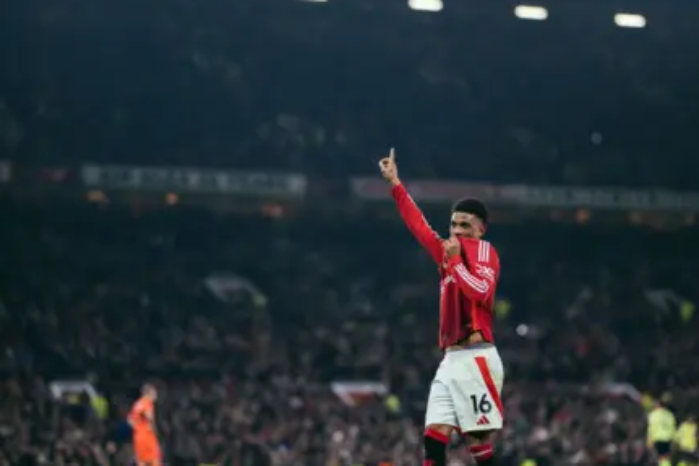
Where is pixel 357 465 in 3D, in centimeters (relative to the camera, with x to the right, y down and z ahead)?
(18, 509, 3411)

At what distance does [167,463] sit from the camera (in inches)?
1302

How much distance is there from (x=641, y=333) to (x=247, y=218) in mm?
11382

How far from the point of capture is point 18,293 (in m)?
38.4

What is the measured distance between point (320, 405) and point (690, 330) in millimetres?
12271

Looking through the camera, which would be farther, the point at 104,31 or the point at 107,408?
the point at 104,31

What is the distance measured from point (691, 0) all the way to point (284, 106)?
11.3 metres

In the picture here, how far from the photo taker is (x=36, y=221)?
4081 cm

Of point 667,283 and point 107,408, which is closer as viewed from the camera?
point 107,408

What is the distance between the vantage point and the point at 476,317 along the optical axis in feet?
37.7

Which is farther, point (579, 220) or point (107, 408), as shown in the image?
point (579, 220)

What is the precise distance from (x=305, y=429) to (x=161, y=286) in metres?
7.84

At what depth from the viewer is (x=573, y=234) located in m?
45.9

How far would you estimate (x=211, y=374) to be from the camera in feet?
124

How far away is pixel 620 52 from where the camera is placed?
45649 mm

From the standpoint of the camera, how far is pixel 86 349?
1467 inches

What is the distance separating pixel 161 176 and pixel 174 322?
3844 millimetres

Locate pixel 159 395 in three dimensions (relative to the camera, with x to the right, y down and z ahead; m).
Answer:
(-4.22, 3.60, 34.55)

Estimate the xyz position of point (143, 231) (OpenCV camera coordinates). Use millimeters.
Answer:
(-5586, -44, 42195)

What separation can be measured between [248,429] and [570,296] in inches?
527

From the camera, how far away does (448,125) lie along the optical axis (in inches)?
1744
